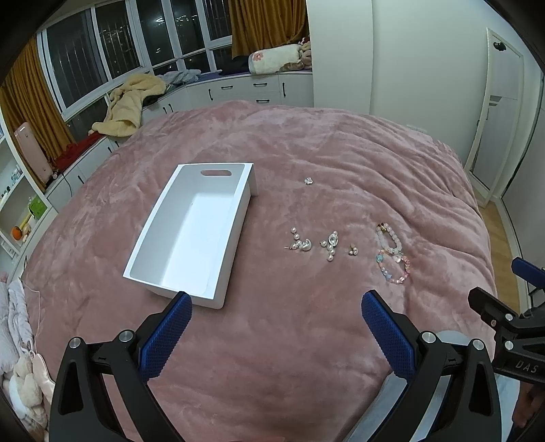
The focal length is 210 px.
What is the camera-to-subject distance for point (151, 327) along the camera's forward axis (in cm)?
7.2

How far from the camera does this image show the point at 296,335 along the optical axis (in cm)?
30.7

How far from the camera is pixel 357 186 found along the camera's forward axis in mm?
479

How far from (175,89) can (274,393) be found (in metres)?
2.45

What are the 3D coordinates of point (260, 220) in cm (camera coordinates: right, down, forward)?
(-3.1, -2.8, 45.4)

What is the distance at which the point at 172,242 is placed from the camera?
1.407 feet

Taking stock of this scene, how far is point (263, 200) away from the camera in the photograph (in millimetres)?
488

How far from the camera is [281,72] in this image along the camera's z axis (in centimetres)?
133.3

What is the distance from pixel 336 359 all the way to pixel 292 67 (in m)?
1.81

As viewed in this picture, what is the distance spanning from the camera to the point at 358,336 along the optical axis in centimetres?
28.5

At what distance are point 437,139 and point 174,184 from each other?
1.65m

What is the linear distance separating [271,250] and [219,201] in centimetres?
19.5

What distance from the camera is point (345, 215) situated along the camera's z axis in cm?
42.8

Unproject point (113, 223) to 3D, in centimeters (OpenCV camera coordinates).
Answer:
(-46.5, -3.0, 47.5)

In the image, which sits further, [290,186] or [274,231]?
[290,186]

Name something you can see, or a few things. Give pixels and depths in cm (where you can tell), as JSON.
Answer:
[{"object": "small clear stone", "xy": [308, 181]}, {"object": "pastel bead bracelet", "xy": [395, 269]}, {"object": "white bead bracelet", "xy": [388, 238]}, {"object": "pink bedspread", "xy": [307, 143], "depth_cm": 61.9}, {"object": "empty white box", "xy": [191, 231], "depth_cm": 45.4}]

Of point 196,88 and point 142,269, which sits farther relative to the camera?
point 196,88

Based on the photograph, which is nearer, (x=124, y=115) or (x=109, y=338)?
(x=109, y=338)
